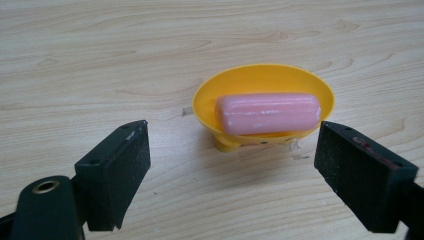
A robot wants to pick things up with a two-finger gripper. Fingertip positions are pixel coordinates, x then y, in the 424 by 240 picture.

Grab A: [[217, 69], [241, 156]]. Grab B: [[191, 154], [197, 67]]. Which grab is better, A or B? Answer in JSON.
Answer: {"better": "A", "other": "slips"}

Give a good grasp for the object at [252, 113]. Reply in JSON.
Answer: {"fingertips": [[232, 66], [249, 154]]}

